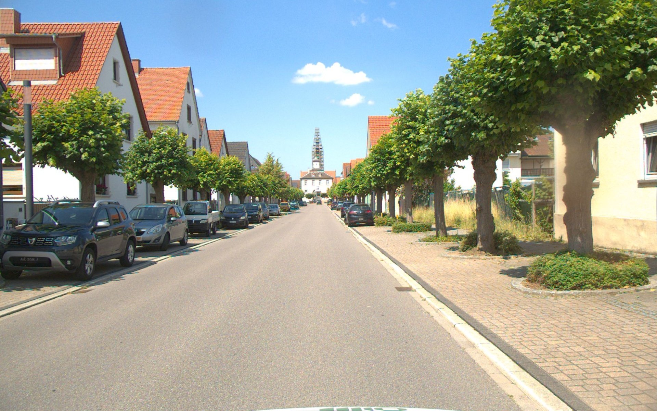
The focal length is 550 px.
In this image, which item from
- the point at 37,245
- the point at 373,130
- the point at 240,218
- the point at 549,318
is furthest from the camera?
the point at 373,130

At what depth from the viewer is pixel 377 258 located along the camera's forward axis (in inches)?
609

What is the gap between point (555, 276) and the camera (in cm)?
872

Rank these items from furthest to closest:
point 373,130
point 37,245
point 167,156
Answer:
point 373,130
point 167,156
point 37,245

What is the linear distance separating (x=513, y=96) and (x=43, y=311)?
324 inches

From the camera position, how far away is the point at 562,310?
291 inches

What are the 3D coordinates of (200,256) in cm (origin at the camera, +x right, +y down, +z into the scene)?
(-421, 162, 1738)

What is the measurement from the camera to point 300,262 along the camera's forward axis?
14.4 meters

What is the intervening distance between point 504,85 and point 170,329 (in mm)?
6081

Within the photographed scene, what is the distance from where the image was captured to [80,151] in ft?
51.6

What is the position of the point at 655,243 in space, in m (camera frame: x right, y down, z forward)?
(7.35, 0.89, 12.64)

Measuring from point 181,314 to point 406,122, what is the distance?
12.2 metres

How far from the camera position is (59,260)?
11.3 metres

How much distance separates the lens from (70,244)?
11.6 metres

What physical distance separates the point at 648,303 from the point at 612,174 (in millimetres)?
7943

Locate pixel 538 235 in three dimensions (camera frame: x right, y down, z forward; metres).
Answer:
(6.70, 1.05, 18.10)

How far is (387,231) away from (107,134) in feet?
50.8

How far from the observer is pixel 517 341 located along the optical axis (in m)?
6.05

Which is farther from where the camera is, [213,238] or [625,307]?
[213,238]

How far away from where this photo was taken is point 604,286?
8545mm

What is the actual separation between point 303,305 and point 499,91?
448cm

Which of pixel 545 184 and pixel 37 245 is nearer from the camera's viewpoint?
pixel 37 245
